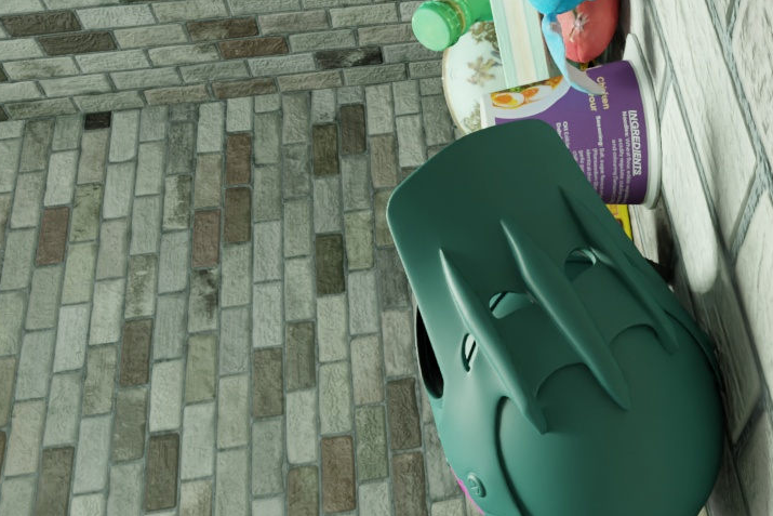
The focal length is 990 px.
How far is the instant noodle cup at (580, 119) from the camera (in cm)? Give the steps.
Edge pixels: (482, 119), (658, 119)
Actual size ≈ 13.6 cm
Size in pixels = 658 − 482 = 176 px
Depth = focal length × actual size / size in pixels = 990 × 13.6 / 176 = 76.5 cm
